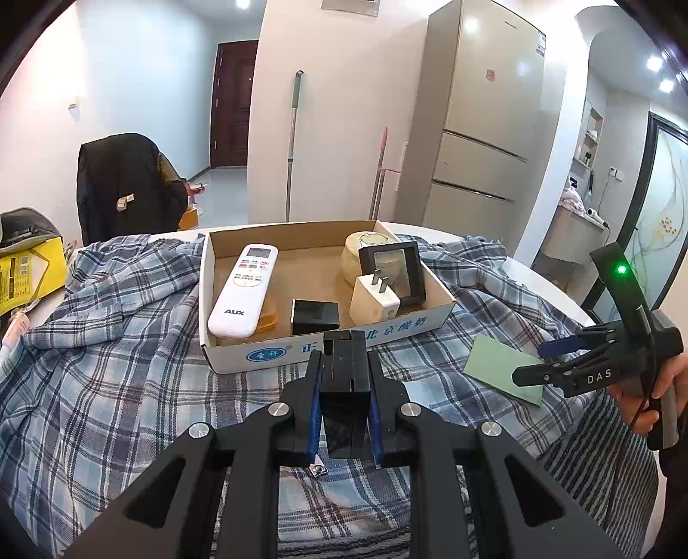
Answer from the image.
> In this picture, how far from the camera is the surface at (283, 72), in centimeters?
About 106.3 centimeters.
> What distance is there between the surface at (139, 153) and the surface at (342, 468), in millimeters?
It comes to 1422 millimeters.
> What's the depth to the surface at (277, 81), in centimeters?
About 109.5 centimeters.
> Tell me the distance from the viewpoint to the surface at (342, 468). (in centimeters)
Somewhere near 15.0 centimeters.
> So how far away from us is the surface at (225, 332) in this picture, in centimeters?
Around 18.4 centimeters.
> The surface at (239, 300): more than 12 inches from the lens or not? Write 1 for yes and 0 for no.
0
